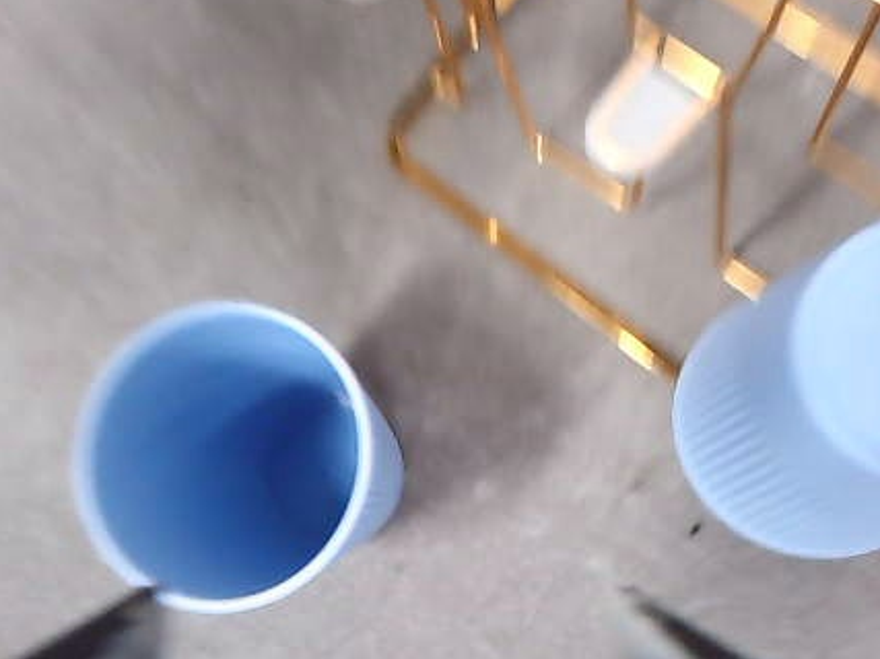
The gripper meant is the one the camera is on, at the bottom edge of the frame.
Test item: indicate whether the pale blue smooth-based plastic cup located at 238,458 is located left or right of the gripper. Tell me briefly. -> I'd say left.
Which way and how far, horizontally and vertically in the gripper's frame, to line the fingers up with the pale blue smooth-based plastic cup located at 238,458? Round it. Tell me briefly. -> Shift 6 cm to the left and 6 cm down.
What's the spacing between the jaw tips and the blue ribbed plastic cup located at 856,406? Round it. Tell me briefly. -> Around 11 cm, I'd say.
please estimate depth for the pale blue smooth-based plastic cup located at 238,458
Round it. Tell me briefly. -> It's 33 cm away.
